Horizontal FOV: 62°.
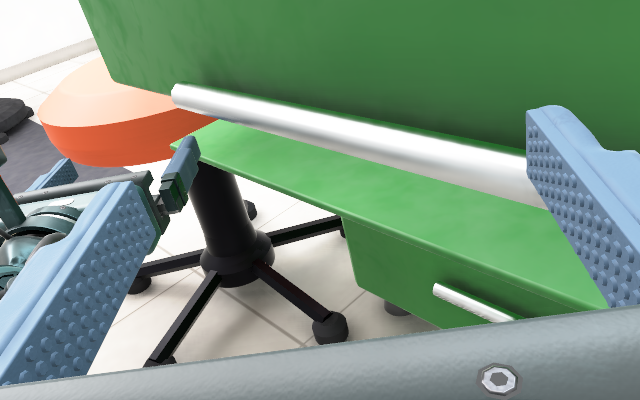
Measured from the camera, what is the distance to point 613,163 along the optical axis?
0.109m

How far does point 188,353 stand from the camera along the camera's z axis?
1048 millimetres

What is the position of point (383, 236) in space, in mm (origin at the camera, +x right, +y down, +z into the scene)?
(98, 56, 819)

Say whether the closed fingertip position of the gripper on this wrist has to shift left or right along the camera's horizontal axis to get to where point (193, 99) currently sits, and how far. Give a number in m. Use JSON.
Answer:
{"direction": "left", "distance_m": 0.093}

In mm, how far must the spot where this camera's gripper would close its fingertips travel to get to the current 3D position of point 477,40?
114

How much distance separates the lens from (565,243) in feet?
1.070

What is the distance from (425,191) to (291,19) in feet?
0.566

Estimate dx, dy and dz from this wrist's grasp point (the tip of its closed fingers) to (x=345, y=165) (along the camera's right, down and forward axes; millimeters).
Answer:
(21, -24, 320)

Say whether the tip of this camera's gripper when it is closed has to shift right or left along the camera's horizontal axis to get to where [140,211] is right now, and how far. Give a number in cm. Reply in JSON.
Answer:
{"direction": "left", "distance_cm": 5.5}

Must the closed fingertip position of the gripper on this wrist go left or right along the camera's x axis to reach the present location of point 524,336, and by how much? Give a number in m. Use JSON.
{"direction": "right", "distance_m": 0.022}

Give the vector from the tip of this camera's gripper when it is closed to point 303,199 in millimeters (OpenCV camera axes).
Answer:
(-16, 6, 292)

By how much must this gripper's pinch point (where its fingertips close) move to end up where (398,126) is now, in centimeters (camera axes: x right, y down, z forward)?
(3.6, -2.9, 10.6)

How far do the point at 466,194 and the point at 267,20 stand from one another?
18.9 cm

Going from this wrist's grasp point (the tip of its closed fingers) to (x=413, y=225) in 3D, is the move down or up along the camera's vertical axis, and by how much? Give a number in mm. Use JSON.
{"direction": "down", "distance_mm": 25}

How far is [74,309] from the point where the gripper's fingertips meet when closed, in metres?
0.073

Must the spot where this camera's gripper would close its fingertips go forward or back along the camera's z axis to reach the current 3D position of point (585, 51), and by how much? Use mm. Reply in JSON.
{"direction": "forward", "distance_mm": 41}

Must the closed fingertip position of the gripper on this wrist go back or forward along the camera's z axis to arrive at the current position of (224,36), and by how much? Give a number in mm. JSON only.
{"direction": "forward", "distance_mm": 212}

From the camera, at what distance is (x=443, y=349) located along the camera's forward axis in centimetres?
6.2

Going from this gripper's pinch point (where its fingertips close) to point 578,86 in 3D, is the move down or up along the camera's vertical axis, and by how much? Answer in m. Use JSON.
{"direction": "up", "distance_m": 0.037}

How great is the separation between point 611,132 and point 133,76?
17.40 inches
